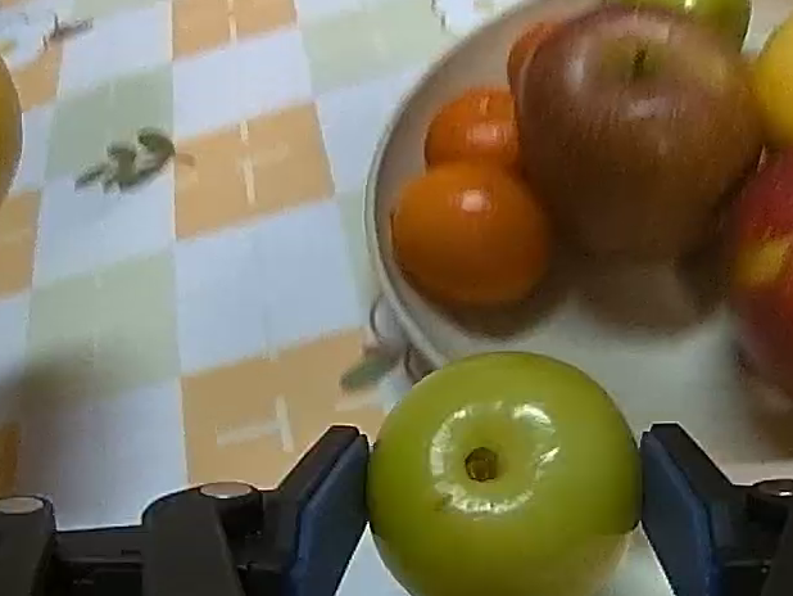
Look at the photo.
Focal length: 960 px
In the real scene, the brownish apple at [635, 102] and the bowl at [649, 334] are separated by 6 centimeters, point to point.
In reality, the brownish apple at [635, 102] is 6 centimeters wide.
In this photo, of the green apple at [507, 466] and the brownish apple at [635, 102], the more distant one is the brownish apple.
